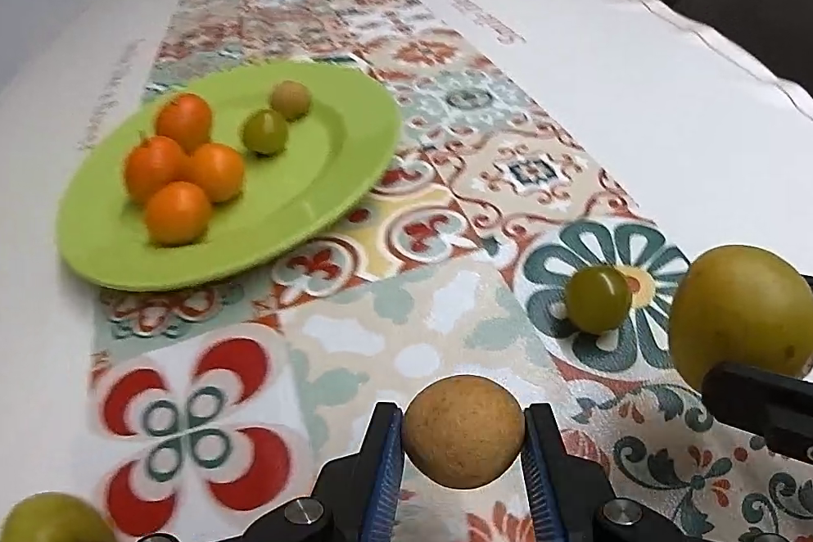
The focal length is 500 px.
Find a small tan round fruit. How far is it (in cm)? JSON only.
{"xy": [462, 442], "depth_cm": 10.2}
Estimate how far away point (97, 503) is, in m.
0.148
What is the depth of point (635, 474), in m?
0.166
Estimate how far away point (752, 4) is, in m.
0.426
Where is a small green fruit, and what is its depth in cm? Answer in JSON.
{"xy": [598, 297], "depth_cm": 19.2}
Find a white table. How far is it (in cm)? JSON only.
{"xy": [713, 126], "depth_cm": 32.6}
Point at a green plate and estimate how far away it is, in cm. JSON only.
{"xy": [336, 193], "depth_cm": 23.3}
